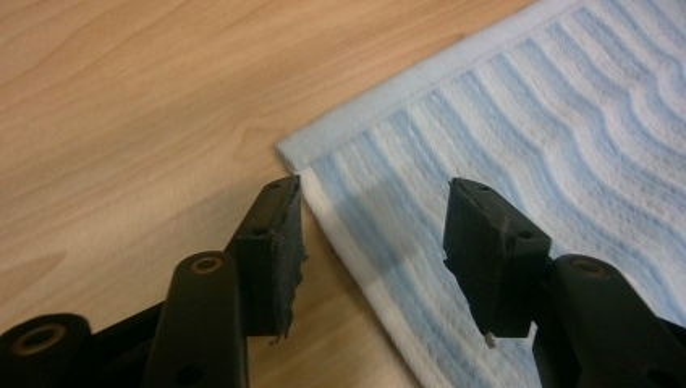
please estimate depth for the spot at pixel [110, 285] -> About 4.5 in
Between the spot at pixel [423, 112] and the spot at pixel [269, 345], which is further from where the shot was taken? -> The spot at pixel [423, 112]
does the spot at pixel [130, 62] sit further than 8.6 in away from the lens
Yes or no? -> No
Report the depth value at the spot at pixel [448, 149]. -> About 5.6 in
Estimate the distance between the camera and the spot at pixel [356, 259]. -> About 5.0 in
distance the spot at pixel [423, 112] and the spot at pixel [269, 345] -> About 4.2 in
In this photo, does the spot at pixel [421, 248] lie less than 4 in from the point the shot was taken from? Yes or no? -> No
